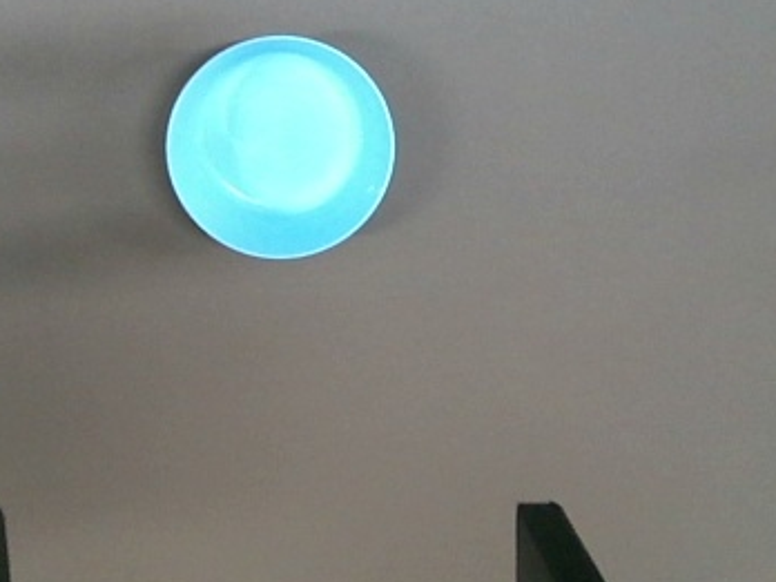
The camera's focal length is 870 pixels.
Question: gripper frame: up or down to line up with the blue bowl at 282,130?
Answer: up

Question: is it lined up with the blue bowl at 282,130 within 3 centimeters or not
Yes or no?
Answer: no

